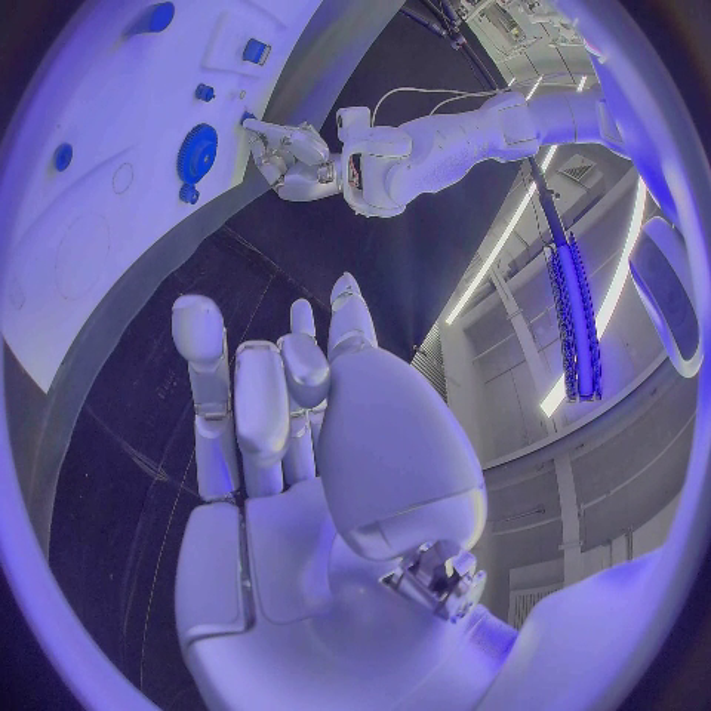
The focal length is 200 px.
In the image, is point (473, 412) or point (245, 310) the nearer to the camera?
point (245, 310)

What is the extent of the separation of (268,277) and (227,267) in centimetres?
22.9

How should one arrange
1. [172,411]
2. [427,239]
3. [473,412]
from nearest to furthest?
1. [172,411]
2. [427,239]
3. [473,412]

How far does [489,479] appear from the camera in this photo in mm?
1510

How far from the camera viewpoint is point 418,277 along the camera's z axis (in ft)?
3.929

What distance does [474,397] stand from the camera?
230.1 centimetres

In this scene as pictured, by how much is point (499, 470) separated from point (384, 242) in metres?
1.907

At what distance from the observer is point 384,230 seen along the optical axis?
3.356ft

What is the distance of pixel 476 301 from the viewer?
2.736 m

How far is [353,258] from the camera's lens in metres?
1.085

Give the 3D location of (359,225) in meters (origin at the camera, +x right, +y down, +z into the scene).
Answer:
(0.057, -0.557, 0.995)

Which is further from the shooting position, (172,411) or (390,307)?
(390,307)

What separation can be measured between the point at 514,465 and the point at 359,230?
2041 millimetres

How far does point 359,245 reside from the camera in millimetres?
1050

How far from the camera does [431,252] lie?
111.9 centimetres

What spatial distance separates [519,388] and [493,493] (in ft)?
4.401

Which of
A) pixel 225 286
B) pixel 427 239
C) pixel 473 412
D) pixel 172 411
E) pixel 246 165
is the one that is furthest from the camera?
pixel 473 412

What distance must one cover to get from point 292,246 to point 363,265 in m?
0.409

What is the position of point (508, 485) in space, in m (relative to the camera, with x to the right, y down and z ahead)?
(1.474, 0.961, 1.344)

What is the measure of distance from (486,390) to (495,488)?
1.395 meters

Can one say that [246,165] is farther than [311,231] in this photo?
No

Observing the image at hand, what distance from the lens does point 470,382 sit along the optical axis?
2.363m

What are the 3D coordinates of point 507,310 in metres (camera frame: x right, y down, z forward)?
(2.006, -0.453, 2.043)
